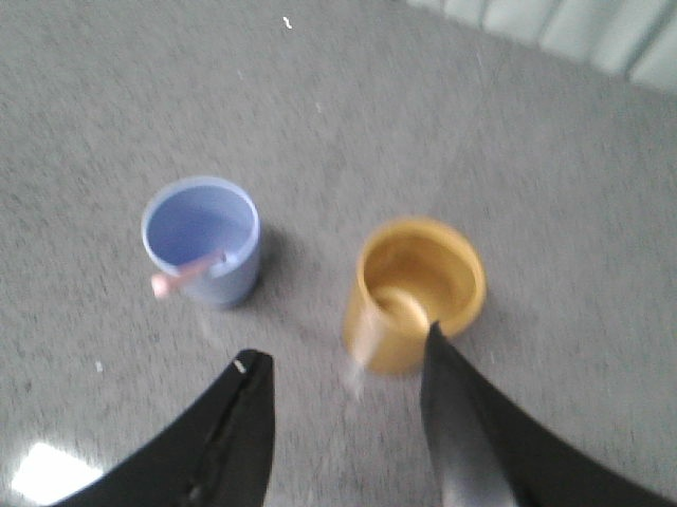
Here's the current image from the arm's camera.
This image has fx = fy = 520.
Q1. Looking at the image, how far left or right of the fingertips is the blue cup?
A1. left: 109 millimeters

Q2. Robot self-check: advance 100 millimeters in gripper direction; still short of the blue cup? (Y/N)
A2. Y

